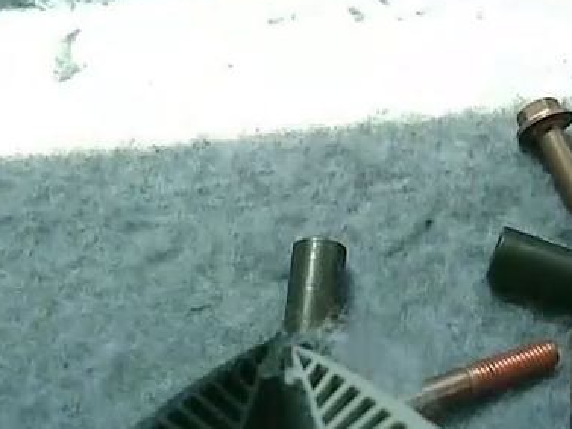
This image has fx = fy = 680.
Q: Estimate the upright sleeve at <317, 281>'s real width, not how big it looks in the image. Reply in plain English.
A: Probably around 0.018 metres.
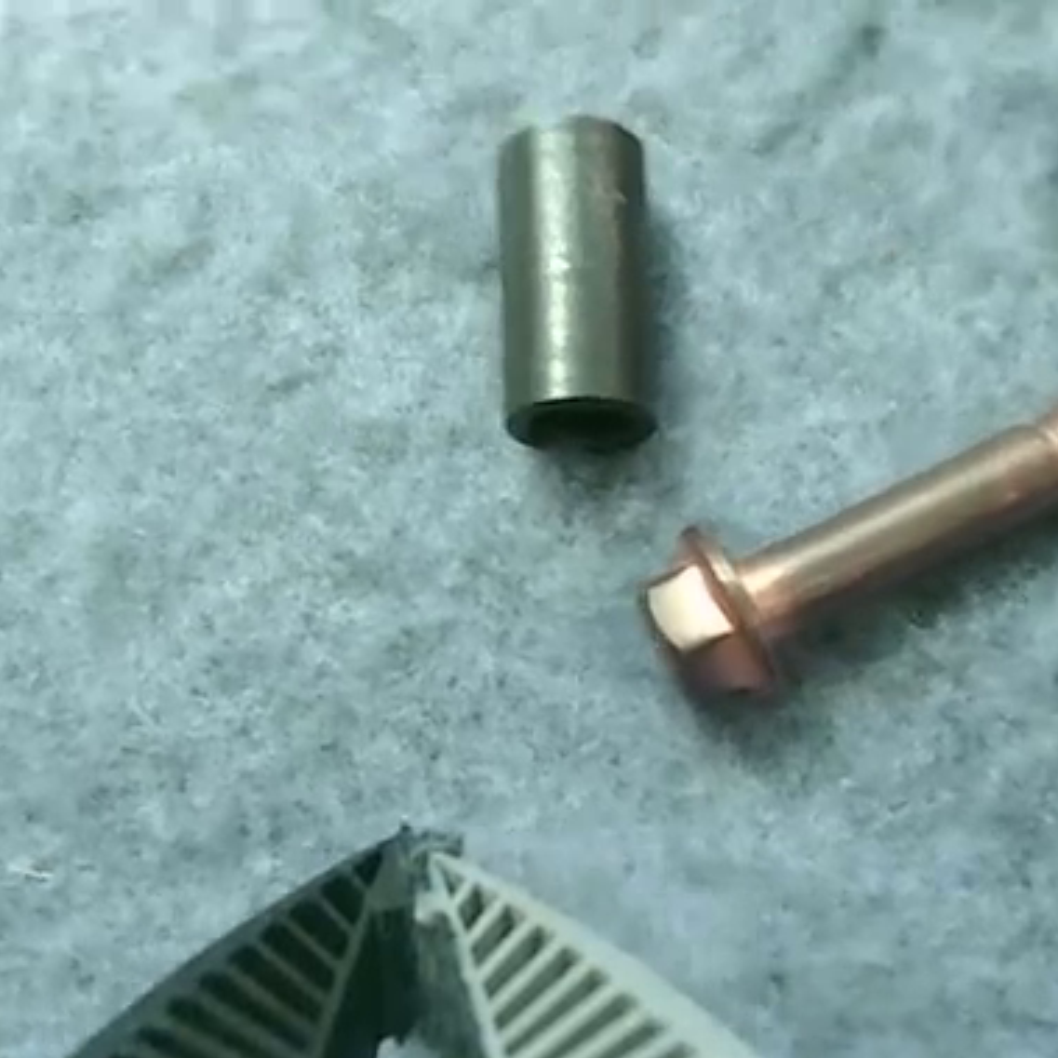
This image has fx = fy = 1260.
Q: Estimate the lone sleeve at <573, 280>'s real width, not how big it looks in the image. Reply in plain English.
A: Probably around 0.017 metres.
